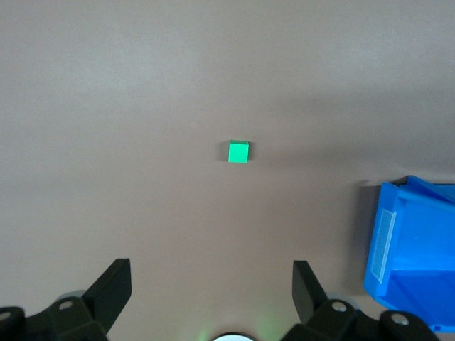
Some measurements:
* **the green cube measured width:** 4 centimeters
